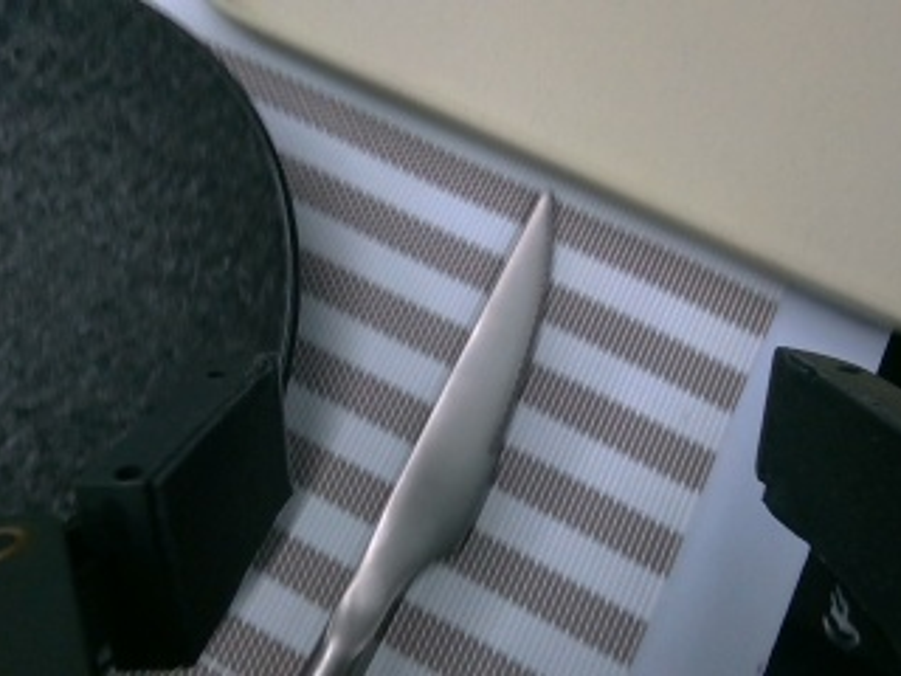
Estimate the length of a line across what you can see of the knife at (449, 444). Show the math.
Actual size ≈ 2.1 cm
Endpoints: (424, 432), (494, 467)
Apparent size = √((494 - 424)² + (467 - 432)²) = 78 px
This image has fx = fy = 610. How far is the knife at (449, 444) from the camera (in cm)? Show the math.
Distance = focal length × actual size / apparent size = 610 × 2.1 / 78 = 16.4 cm
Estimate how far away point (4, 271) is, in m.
0.175
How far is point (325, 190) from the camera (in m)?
0.182
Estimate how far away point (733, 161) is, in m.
0.177
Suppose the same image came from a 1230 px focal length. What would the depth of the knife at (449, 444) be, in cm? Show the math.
Distance = focal length × actual size / apparent size = 1230 × 2.1 / 78 = 33.1 cm
